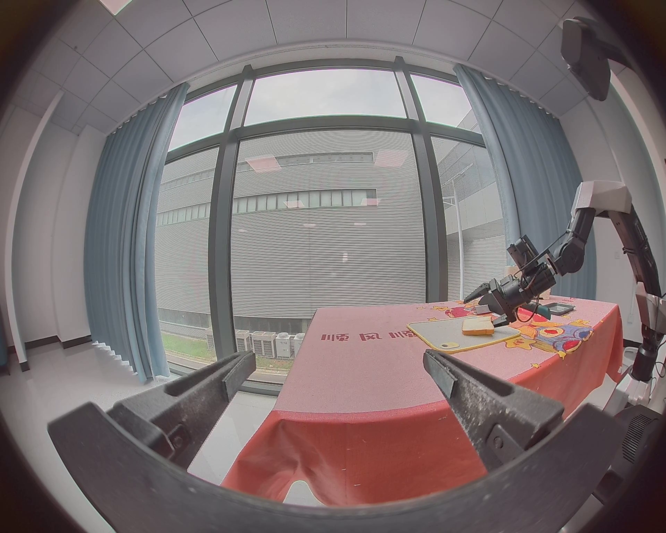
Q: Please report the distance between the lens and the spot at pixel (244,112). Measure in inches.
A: 45.9
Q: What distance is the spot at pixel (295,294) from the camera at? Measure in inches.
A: 46.2
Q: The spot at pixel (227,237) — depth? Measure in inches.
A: 45.7
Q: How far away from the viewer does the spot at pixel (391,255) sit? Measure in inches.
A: 45.4
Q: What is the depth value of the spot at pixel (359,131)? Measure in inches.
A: 45.5
